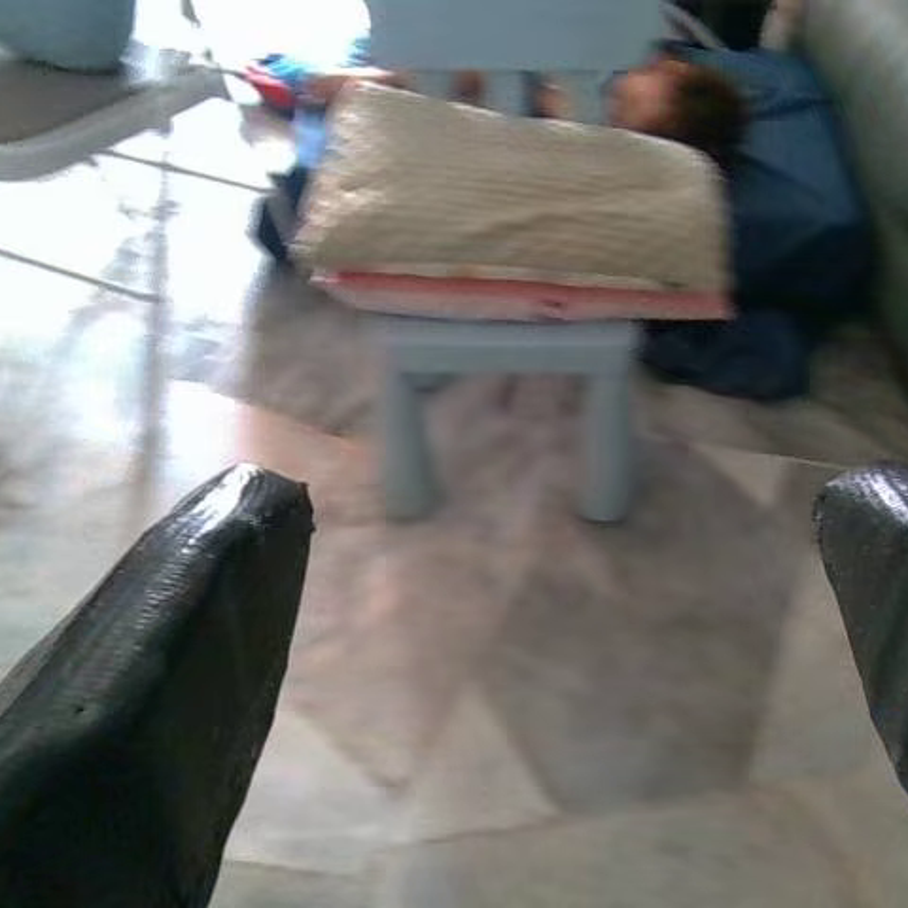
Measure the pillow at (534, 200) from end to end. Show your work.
Physical size ≈ 41.8 cm
Edge pixels: (316, 174), (723, 224)
Size in the image = √((723 - 316)² + (224 - 174)²) = 410 px
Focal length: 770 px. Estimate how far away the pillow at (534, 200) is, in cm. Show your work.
Depth = focal length × physical size / size in the image = 770 × 41.8 / 410 = 78.5 cm
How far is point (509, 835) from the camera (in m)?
0.736
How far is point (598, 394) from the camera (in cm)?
84.4
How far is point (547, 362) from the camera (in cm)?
80.8
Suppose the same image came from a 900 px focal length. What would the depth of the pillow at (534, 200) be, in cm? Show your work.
Depth = focal length × physical size / size in the image = 900 × 41.8 / 410 = 91.8 cm
